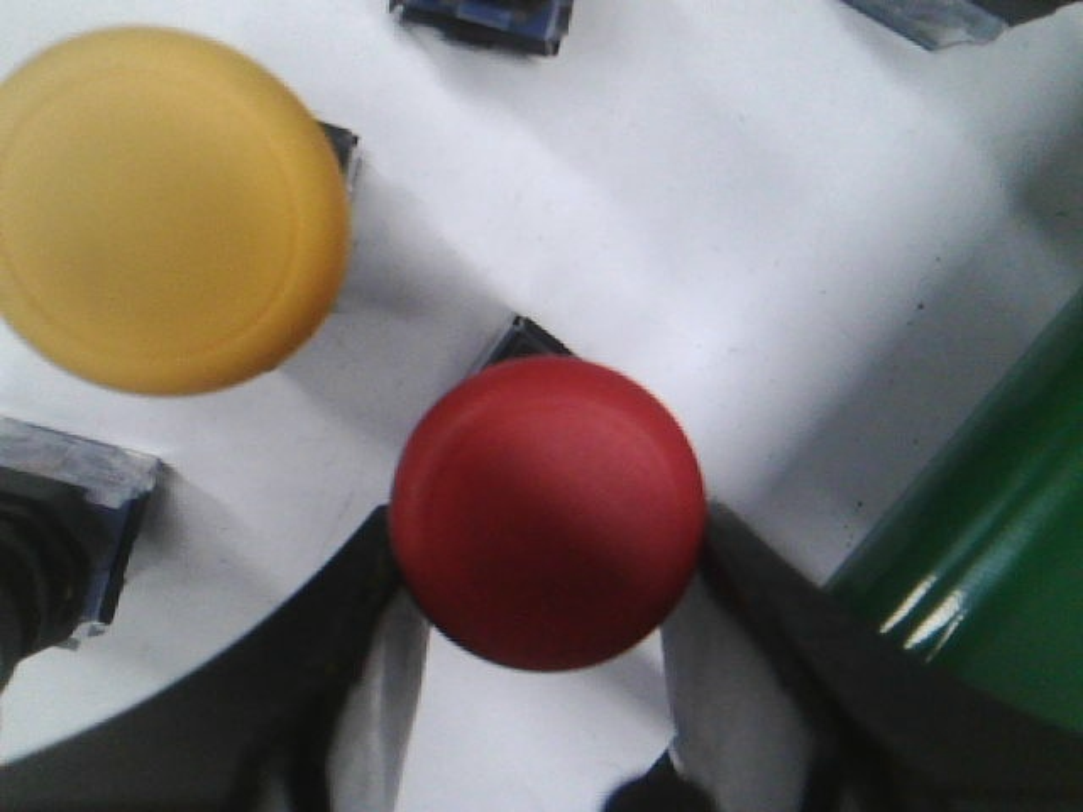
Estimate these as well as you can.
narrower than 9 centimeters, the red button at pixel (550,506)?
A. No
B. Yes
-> B. Yes
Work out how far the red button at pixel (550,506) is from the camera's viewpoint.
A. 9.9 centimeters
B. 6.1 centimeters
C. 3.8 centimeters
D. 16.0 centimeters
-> A. 9.9 centimeters
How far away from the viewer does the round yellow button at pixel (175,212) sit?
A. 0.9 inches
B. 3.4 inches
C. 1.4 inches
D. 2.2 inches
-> B. 3.4 inches
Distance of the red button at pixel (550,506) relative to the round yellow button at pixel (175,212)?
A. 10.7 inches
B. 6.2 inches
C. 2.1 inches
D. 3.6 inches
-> C. 2.1 inches
